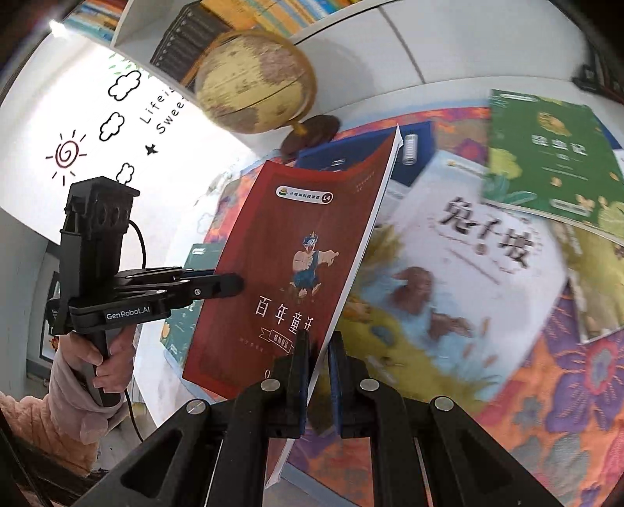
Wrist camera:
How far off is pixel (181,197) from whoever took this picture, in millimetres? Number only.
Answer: 1414
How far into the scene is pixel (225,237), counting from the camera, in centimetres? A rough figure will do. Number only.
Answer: 43
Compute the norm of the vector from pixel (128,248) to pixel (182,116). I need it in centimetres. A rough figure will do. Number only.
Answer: 106
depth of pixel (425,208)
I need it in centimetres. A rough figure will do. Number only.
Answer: 20
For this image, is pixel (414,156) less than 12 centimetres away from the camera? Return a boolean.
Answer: false
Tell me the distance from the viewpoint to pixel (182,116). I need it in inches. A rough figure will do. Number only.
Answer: 52
